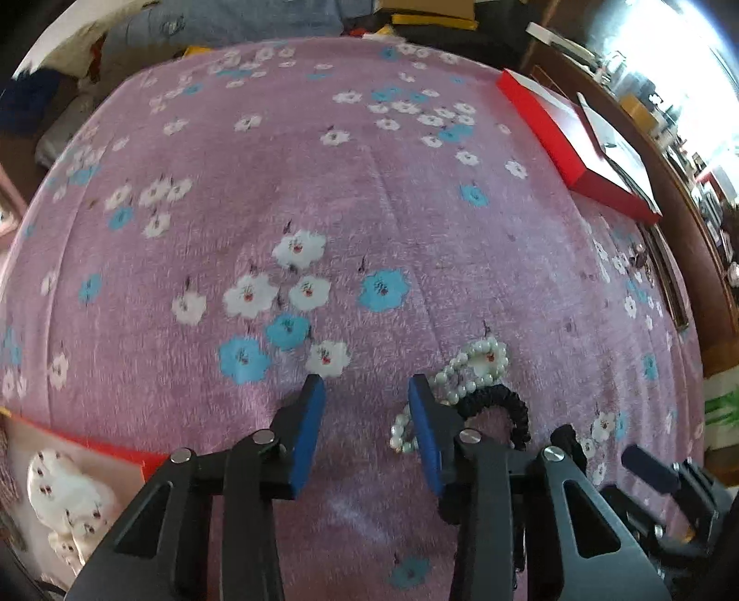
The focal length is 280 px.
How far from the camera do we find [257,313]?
133 mm

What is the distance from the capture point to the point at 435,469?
0.223 ft

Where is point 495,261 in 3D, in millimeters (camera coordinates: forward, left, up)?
(168, -82, 30)

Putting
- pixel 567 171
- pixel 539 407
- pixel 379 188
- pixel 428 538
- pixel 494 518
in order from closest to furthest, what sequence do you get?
pixel 494 518
pixel 428 538
pixel 539 407
pixel 379 188
pixel 567 171

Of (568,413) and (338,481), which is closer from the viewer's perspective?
(338,481)

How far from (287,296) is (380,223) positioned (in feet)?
0.227

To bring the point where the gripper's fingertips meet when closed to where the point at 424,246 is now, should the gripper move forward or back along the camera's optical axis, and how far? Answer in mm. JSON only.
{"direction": "forward", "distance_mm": 32}

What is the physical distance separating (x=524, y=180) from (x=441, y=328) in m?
0.174

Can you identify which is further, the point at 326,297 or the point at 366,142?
the point at 366,142

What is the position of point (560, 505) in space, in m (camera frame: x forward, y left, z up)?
(0.044, -0.047, -0.048)

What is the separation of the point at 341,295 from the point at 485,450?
10.0 cm

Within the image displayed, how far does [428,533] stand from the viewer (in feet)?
0.350

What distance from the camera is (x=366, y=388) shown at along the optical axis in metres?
0.129

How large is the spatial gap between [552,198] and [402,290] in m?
0.188

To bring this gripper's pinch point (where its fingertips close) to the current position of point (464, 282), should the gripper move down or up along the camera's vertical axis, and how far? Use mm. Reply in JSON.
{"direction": "up", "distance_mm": 50}

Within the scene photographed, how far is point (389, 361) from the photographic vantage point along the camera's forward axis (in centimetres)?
13.5

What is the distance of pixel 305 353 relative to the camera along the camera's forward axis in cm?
13.0

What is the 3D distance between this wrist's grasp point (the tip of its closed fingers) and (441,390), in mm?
38

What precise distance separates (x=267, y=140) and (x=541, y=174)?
0.826ft

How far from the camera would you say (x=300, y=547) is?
9.6cm

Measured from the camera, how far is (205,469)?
6.3 cm

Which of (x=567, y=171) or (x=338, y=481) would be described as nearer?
(x=338, y=481)

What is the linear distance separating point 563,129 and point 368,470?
376 millimetres

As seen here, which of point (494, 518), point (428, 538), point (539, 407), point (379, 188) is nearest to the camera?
point (494, 518)

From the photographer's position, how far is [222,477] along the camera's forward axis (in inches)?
2.45

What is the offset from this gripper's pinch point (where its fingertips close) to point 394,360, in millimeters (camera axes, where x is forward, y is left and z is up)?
(6, -13, 10)

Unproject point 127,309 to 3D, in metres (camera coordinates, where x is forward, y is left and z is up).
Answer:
(0.119, 0.138, 0.000)
